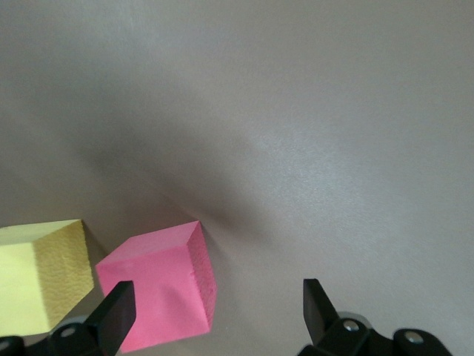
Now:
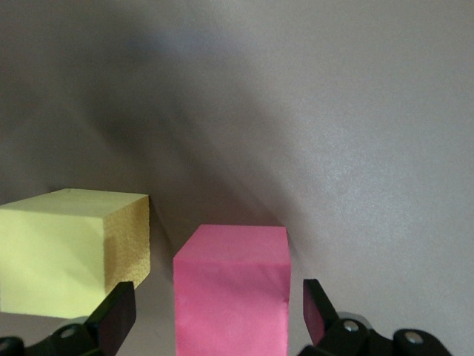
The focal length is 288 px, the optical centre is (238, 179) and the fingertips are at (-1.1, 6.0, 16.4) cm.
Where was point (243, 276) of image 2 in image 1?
[154, 263]
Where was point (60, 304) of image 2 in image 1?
[4, 324]
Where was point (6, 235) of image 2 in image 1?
out of view
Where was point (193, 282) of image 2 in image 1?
[115, 281]
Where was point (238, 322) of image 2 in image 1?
[161, 303]
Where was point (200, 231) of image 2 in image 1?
[127, 242]
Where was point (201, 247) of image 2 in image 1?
[122, 251]
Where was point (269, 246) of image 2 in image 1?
[177, 236]
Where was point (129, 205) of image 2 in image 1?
[60, 229]
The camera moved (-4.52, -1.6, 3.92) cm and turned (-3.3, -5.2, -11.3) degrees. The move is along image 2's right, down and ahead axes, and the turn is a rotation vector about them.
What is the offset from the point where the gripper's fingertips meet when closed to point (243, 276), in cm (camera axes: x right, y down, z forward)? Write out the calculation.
Match in image 1: (154, 263)
Lens distortion: small
With the camera's turn undone = (154, 263) rotated by (3.3, 5.2, 11.3) degrees = (170, 229)
Shift in x = 170 - 243 = -73 px
Pixels from centre = 170 - 238 = -68 px
Depth = (focal length * move right - pixels from centre * move ahead) / shift = (288 * (-4.52) - (-68) * 3.92) / (-73) = (-1301.76 - (-266.56)) / (-73) = -1035.2 / (-73) = 14.2 cm
Right of the camera = (x - centre x) * depth / focal length = (243 - 238) * 14.2 / 288 = 0.2 cm
Down from the camera = (y - centre y) * depth / focal length = (276 - 179) * 14.2 / 288 = 4.8 cm
From the fingertips = (right, down, depth) - fingertips = (0.2, 4.8, 14.2) - (-1.1, 6.0, 16.4) = (1.3, -1.2, -2.2) cm
If I closed now, would that point be between the fingertips? maybe
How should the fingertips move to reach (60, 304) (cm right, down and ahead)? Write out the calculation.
Match in image 1: (4, 324)
Lens distortion: small
With the camera's turn undone = (4, 324) rotated by (3.3, 5.2, 11.3) degrees = (29, 254)
Shift in y = 254 - 304 = -50 px
Pixels from centre = 254 - 179 = 75 px
Depth = (focal length * move down - pixels from centre * move ahead) / shift = (288 * (-1.6) - 75 * 3.92) / (-50) = (-460.8 - 294) / (-50) = -754.8 / (-50) = 15.1 cm
Right of the camera ≈ -9.5 cm
Down from the camera ≈ 6.7 cm
From the fingertips = (right, down, depth) - fingertips = (-9.5, 6.7, 15.1) - (-1.1, 6.0, 16.4) = (-8.4, 0.7, -1.3) cm
If I closed now, would that point be between the fingertips? no
